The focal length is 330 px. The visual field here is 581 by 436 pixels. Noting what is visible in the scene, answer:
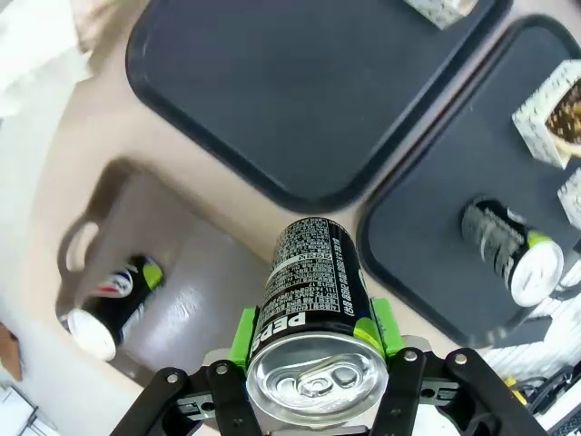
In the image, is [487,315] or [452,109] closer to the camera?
[452,109]

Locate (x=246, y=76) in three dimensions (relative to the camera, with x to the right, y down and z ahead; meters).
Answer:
(-0.038, -0.128, 0.269)

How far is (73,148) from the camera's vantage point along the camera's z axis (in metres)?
0.304

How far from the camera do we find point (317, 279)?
12.8 centimetres

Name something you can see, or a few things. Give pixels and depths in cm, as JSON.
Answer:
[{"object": "can", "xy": [308, 301], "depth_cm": 11.5}]

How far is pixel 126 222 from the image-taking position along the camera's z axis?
327 mm

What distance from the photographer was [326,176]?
0.297 meters

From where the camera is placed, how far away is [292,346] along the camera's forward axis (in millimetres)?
102

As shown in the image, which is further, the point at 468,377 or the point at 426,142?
the point at 426,142

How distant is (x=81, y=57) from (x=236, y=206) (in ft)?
0.778

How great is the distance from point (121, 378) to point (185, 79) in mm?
444

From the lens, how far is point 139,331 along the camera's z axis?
383 millimetres

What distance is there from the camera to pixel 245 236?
326 mm

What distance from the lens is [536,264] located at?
19.4 centimetres

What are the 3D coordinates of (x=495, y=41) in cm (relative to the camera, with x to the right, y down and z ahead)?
(19.6, -17.3, 23.7)

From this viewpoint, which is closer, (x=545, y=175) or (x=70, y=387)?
(x=545, y=175)

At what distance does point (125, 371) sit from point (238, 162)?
33.9 centimetres

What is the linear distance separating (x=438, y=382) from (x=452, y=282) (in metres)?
0.272
